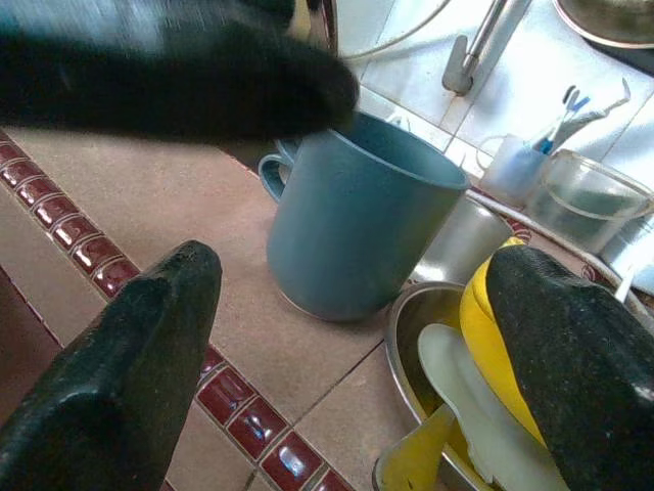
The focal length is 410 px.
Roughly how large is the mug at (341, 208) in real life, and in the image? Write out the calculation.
True size ≈ 11.7 cm
Opposite edges: (284, 294), (396, 127)
Size in the image = √((396 - 284)² + (294 - 127)²) = 201 px
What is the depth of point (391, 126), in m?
0.244
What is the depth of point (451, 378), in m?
0.185
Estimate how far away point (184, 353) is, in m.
0.074
